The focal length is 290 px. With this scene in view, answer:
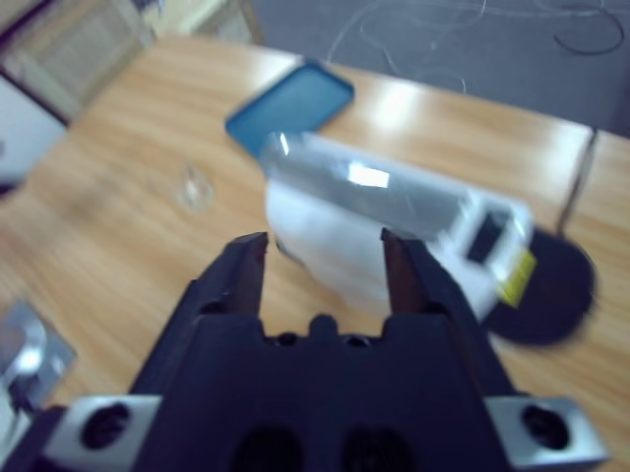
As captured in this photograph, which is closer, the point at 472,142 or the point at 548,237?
the point at 548,237

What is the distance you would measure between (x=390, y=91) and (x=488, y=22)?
1634 mm

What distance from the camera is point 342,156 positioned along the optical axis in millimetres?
239

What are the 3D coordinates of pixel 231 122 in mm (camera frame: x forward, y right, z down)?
(587, -183, -255)

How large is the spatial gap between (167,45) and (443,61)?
1.394 meters

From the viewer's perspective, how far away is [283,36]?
187.7 centimetres

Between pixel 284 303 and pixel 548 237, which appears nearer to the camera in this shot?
pixel 548 237

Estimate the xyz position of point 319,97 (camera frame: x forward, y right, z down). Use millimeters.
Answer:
(573, -7, -298)

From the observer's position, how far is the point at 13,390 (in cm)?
44.2

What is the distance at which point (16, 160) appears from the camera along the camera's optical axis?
648 millimetres

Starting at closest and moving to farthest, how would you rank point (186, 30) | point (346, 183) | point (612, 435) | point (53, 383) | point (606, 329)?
point (346, 183)
point (612, 435)
point (606, 329)
point (53, 383)
point (186, 30)

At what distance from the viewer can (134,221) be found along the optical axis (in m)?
0.542

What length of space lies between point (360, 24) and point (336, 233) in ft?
6.860

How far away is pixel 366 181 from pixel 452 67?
1702mm

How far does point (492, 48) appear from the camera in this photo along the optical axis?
4.974 ft

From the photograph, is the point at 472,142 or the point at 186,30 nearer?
the point at 472,142

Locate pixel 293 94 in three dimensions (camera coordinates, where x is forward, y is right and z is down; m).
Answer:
(0.590, -0.058, -0.313)

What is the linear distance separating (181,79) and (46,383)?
2.170 ft

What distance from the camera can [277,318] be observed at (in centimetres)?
42.3

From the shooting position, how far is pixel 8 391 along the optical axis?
1.442 feet

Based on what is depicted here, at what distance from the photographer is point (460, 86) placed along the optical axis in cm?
146.1

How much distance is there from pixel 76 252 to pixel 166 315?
25.0cm

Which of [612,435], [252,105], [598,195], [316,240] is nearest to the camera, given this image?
[316,240]
